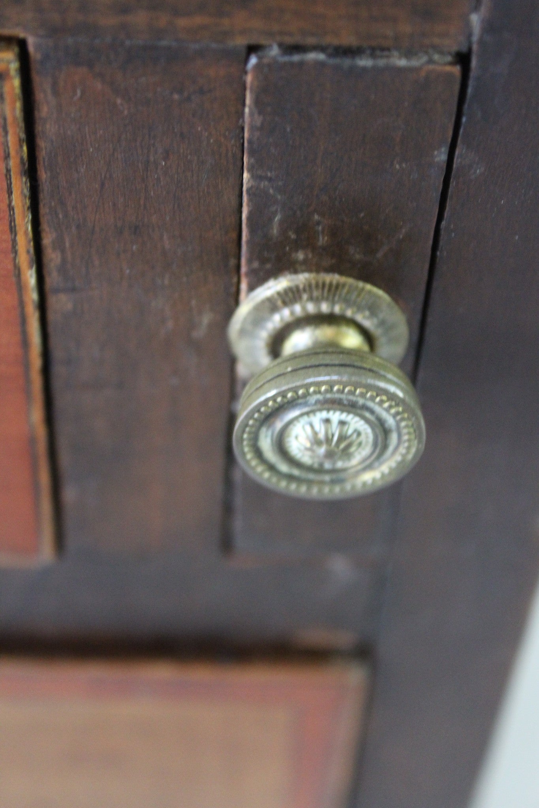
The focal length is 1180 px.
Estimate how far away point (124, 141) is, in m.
0.150
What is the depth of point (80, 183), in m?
0.153
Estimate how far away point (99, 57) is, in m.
0.145
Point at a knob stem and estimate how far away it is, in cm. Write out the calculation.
Location: (322, 335)
Endpoints: (275, 339), (364, 332)
Span in the image = √((364 - 275)² + (339 - 332)²) = 89 px
Physical span ≈ 1.2 cm
Depth = focal length × physical span / span in the image = 1180 × 1.2 / 89 = 15.9 cm
